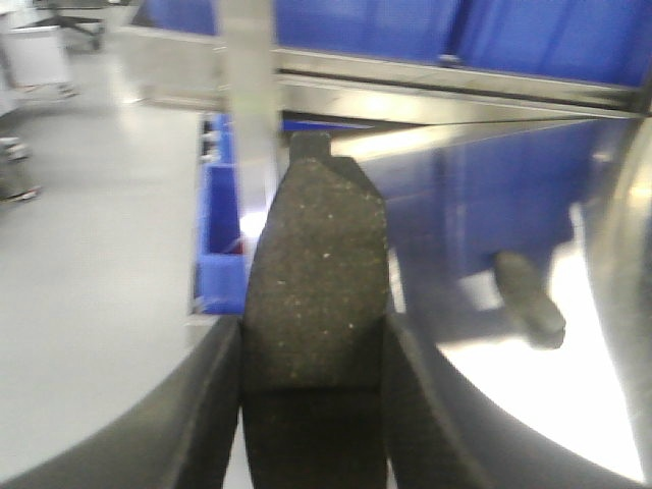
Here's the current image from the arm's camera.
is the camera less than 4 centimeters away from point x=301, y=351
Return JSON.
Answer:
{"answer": false}
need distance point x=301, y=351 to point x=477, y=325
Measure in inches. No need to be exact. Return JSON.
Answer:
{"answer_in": 13}
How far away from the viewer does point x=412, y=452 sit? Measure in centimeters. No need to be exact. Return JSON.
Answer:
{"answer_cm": 9}
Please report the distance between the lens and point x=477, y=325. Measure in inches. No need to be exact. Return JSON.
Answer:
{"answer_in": 16}
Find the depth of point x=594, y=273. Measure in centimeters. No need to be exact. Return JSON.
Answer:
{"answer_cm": 47}
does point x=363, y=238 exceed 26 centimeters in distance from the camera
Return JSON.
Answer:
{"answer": false}
